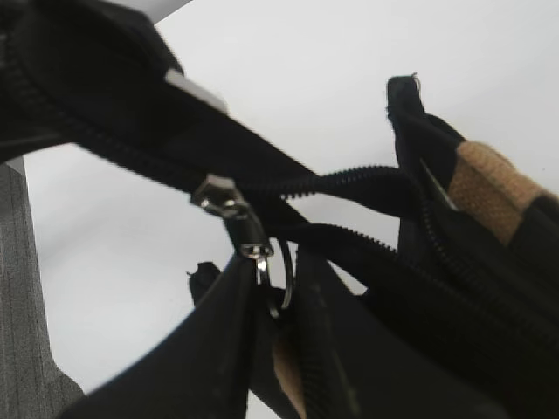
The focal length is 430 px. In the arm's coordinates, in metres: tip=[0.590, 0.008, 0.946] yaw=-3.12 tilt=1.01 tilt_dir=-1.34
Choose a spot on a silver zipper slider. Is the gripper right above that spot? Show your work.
Silver zipper slider: at (217, 197)
Going straight down, the gripper lands at: (365, 377)
Offset right in the image ~ -0.005 m
Offset up in the image ~ 0.011 m
Image right, in the arm's axes = (cos(yaw), sin(yaw)) = (cos(-3.12), sin(-3.12)) = (-1.000, -0.022)
Image up, in the arm's axes = (-sin(yaw), cos(yaw)) = (0.022, -1.000)
Move = offset right * image right + offset up * image up = -0.005 * (-1.000, -0.022) + 0.011 * (0.022, -1.000) = (0.005, -0.011) m
New position = tip + move = (0.590, 0.008) + (0.005, -0.011) = (0.595, -0.003) m
Length of the move = sqrt(0.005**2 + (-0.011)**2) = 0.012 m
Lined up (within 0.02 m)? 0.012 < 0.02, so yes
